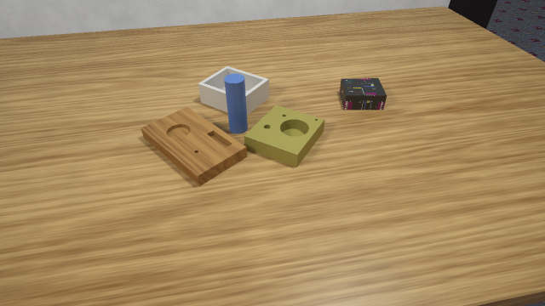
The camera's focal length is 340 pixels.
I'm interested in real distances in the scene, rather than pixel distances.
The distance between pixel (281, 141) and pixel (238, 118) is 0.08 m.
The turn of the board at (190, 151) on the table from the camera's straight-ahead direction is 45°.
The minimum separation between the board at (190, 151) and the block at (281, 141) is 0.01 m.
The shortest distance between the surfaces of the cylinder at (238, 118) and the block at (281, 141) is 0.02 m.
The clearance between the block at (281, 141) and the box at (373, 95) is 0.07 m.
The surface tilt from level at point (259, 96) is 90°.
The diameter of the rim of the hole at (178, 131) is 0.03 m.
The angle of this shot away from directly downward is 49°.
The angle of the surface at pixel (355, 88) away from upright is 90°.
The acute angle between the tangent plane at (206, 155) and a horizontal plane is 0°.
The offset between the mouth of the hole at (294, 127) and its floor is 0.02 m.
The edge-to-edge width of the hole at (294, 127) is 0.04 m.
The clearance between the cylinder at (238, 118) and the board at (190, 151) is 0.02 m.
